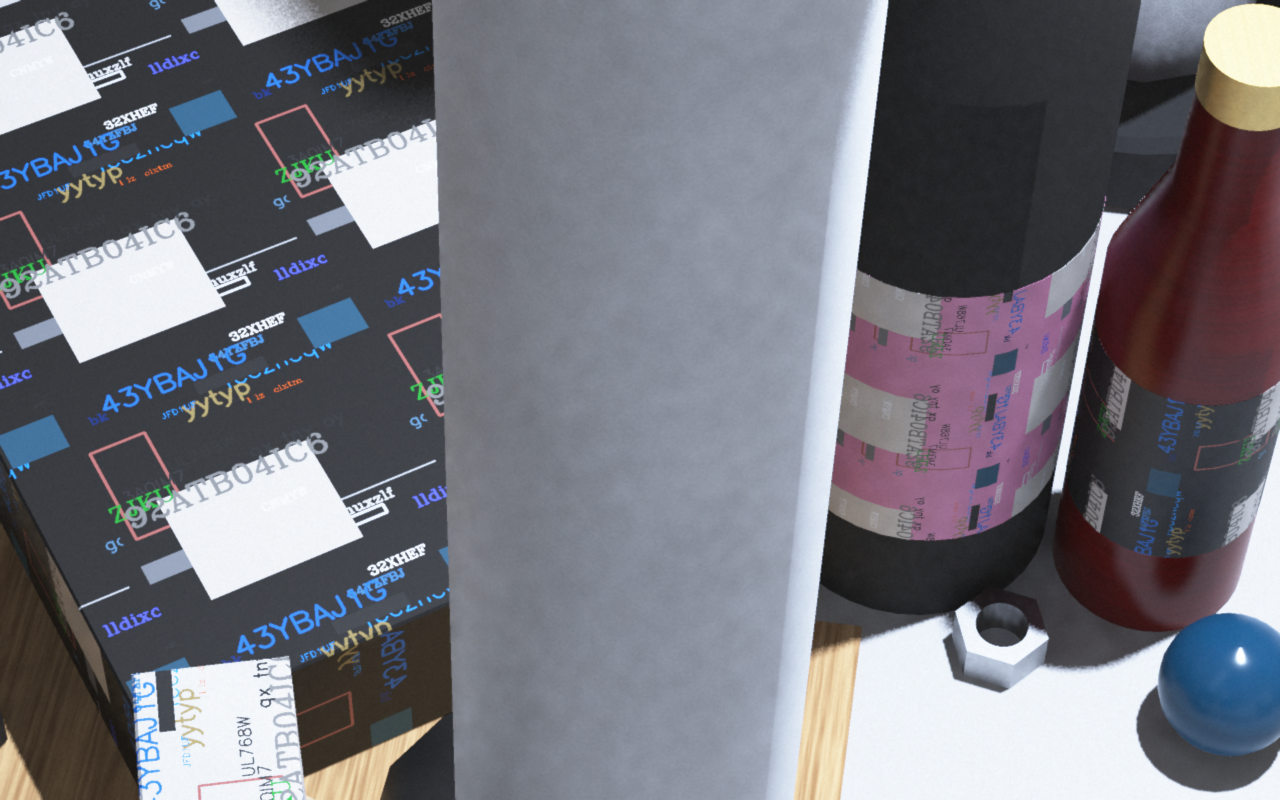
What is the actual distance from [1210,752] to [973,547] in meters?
0.094

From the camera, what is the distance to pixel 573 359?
0.613 meters

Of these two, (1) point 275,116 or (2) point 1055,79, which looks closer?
(2) point 1055,79

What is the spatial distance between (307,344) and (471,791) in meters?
0.316

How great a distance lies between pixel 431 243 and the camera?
1082mm

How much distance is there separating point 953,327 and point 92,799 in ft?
0.965

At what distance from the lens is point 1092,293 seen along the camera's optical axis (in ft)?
3.775

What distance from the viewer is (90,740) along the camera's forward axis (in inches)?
40.76

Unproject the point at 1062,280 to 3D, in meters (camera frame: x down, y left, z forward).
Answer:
(-0.033, -0.118, 0.959)

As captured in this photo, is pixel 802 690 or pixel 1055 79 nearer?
pixel 802 690

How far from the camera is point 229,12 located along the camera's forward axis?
1.143 meters

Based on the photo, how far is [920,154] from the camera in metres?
0.905

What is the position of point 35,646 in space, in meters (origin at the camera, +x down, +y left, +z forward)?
(0.076, 0.186, 1.056)

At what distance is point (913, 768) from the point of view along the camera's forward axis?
1035mm

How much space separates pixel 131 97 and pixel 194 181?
43 millimetres

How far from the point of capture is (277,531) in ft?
3.322

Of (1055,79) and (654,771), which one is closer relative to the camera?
(654,771)
